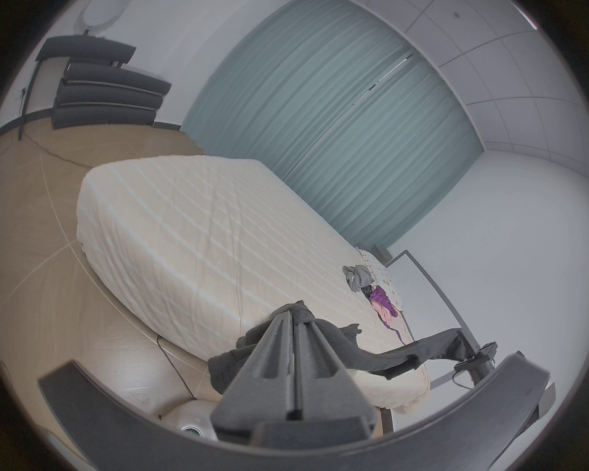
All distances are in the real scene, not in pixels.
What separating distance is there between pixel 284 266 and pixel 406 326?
137.2 centimetres

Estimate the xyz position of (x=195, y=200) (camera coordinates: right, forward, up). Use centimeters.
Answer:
(-32.8, 47.4, 11.7)

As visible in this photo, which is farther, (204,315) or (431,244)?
(431,244)

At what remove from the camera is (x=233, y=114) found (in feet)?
5.107

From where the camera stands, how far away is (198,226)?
415 mm

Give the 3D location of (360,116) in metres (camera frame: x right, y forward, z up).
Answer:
(0.737, 1.429, 1.311)

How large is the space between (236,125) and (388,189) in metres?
1.996

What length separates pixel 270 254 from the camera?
0.573 metres

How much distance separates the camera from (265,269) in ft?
1.634

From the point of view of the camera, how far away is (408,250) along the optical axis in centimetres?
172.6

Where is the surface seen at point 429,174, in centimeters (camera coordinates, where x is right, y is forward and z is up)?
(174.1, 157.2, 77.5)

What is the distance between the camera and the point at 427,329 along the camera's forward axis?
37.41 inches

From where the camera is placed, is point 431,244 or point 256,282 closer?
point 256,282

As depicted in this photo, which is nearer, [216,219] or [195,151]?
[216,219]

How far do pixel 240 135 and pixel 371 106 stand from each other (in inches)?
60.98

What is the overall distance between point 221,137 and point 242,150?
0.347m

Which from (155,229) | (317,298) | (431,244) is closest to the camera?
(155,229)

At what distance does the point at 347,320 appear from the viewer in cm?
61.5

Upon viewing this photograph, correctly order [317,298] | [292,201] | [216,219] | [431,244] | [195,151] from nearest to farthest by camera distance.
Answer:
[216,219], [317,298], [292,201], [431,244], [195,151]

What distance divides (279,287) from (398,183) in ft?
6.450

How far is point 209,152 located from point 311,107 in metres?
1.375

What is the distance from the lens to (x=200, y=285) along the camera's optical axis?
0.314 meters

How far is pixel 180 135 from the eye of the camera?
1609mm
